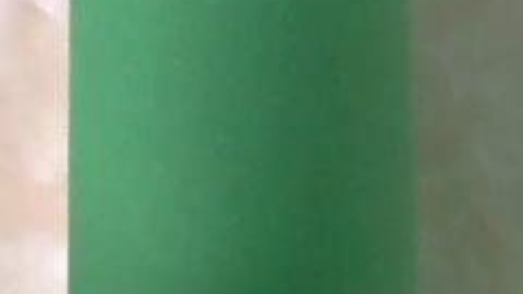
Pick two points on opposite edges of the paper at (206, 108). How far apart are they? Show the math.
Actual size ≈ 2.2 cm
Endpoints: (70, 108), (410, 108)
Apparent size = 410 − 70 = 340 px
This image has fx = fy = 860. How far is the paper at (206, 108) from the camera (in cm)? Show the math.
Depth = focal length × actual size / apparent size = 860 × 2.2 / 340 = 5.6 cm
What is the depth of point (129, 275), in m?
0.05
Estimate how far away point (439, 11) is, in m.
0.16
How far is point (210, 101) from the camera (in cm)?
5.1
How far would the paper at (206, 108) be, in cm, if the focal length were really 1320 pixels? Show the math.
Depth = focal length × actual size / apparent size = 1320 × 2.2 / 340 = 8.5 cm
